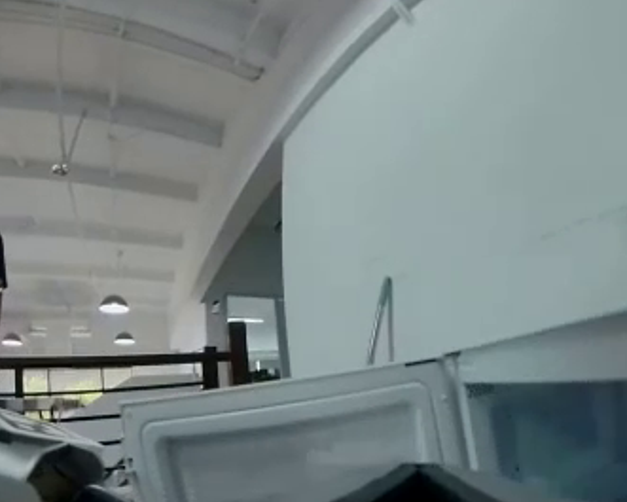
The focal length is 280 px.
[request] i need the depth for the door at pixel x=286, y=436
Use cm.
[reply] 23.3
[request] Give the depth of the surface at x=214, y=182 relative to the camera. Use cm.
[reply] 364.7
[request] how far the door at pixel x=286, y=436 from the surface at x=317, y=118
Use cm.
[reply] 156.8
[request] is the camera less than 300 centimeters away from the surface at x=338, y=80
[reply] Yes
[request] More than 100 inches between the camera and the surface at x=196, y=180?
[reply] Yes
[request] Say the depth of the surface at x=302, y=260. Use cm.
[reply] 136.7
